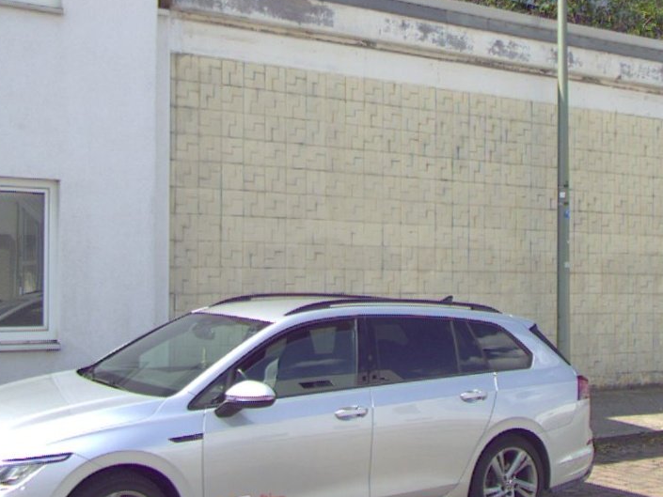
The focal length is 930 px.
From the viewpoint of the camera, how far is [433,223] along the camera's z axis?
10.8 m

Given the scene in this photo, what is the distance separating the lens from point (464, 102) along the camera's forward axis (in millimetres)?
11050

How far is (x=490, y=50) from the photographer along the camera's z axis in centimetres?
1117

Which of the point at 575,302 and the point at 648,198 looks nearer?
the point at 575,302

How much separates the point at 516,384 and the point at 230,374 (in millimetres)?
2271

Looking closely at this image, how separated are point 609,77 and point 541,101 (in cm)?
129

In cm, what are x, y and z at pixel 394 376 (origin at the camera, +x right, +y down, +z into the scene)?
(38, 75, 565)

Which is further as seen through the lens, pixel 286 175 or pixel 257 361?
pixel 286 175

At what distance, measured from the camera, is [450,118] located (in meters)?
10.9

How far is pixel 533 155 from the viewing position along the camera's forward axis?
11.6 meters

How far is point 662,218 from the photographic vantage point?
13.0 meters

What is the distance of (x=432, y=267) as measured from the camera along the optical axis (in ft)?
35.3

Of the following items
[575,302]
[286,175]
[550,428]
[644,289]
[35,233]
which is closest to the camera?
[550,428]

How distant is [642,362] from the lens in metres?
12.7

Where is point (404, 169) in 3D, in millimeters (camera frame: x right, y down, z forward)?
(812, -853, 10518)

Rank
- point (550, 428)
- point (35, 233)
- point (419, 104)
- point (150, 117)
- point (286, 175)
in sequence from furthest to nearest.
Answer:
point (419, 104), point (286, 175), point (150, 117), point (35, 233), point (550, 428)

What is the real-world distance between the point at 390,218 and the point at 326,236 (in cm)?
86

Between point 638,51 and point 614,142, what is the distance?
1221 millimetres

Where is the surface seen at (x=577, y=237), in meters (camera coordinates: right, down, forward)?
(3.11, -0.13, 12.06)

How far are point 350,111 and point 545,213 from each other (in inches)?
122

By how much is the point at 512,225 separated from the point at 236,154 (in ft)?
12.6

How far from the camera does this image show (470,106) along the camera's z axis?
1109 centimetres
